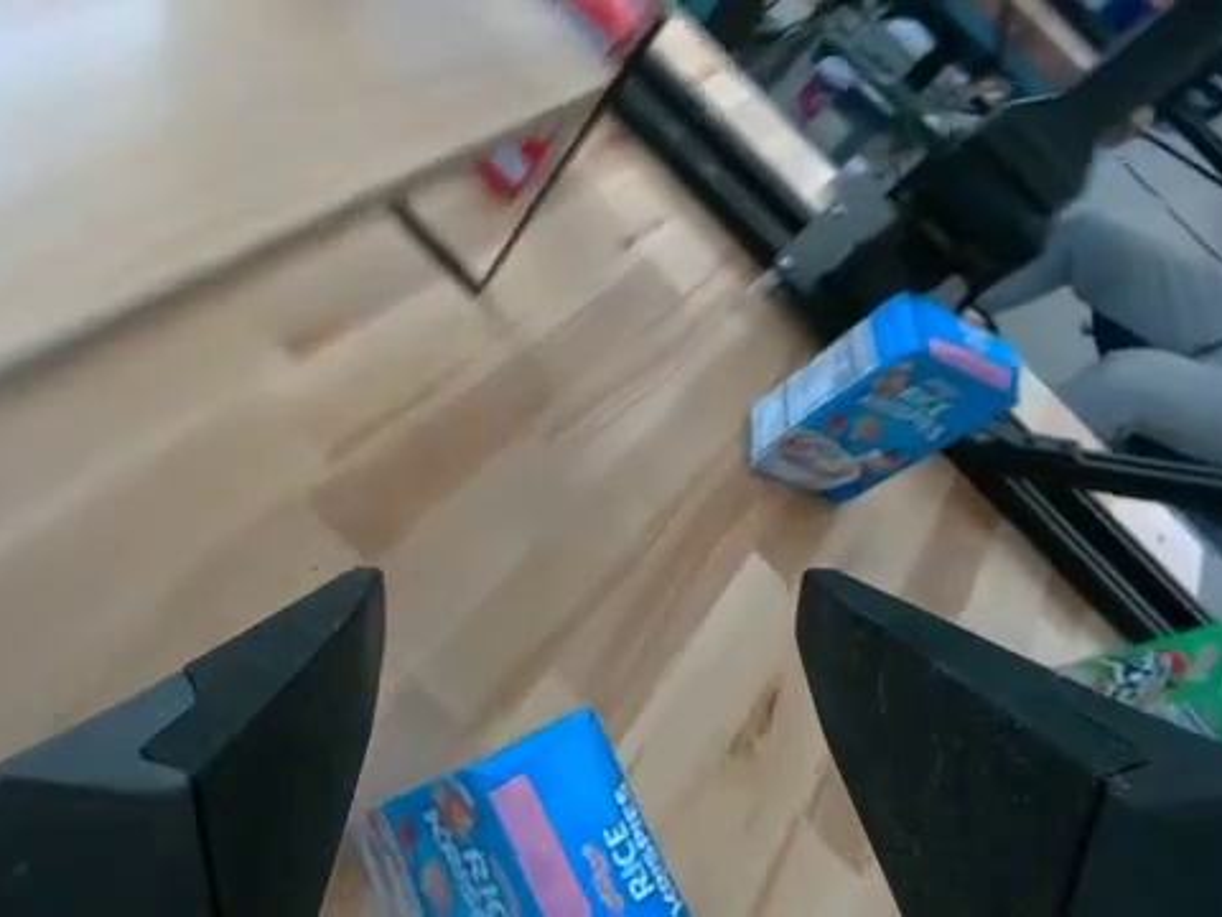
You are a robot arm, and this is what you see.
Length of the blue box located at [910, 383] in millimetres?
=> 136
